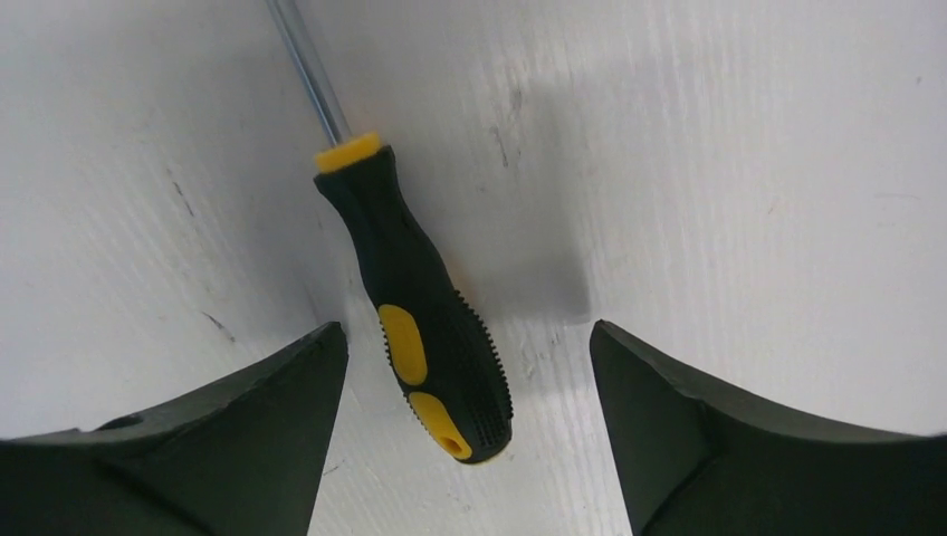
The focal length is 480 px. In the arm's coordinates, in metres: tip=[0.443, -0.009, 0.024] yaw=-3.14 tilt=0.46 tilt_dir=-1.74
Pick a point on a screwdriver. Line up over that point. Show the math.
Screwdriver: at (442, 351)
Where the gripper would land: (470, 329)
Error right in the image ~ -0.009 m
Error up in the image ~ 0.006 m (measured parallel to the ground, though from here the point appears below the landing spot)
Image right, in the arm's axes = (cos(yaw), sin(yaw)) = (cos(-3.14), sin(-3.14)) = (-1.000, -0.002)
Image up, in the arm's axes = (-sin(yaw), cos(yaw)) = (0.002, -1.000)
Move = error right * image right + error up * image up = -0.009 * (-1.000, -0.002) + 0.006 * (0.002, -1.000) = (0.009, -0.006) m
Target = tip + move = (0.443, -0.009) + (0.009, -0.006) = (0.452, -0.015) m
Length of the move = sqrt(0.009**2 + (-0.006)**2) = 0.011 m
Already lined up (within 0.02 m)? 0.011 < 0.02, so yes
